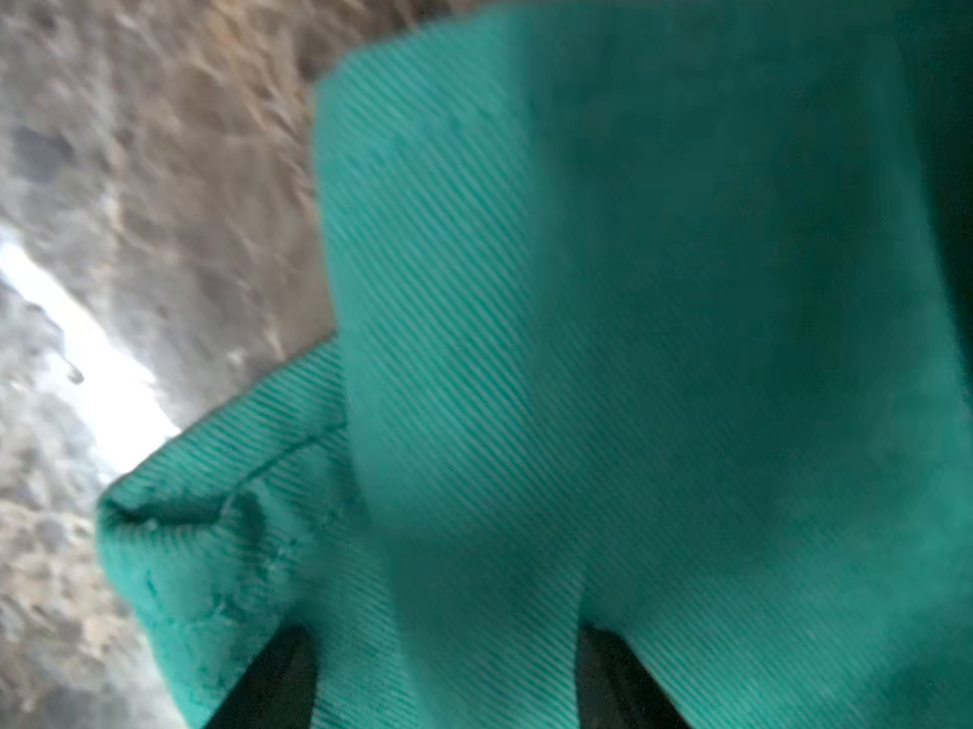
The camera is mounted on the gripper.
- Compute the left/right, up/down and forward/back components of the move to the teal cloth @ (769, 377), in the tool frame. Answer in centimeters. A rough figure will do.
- right 6 cm / up 4 cm / forward 2 cm
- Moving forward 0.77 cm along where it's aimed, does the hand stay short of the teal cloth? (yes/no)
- yes
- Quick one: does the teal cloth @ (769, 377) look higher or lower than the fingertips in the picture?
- higher
